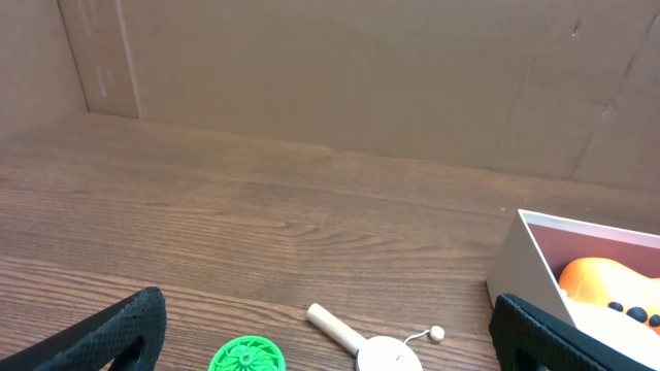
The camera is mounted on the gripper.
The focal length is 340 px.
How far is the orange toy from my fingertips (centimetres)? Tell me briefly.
Around 29.2 cm, I'd say.
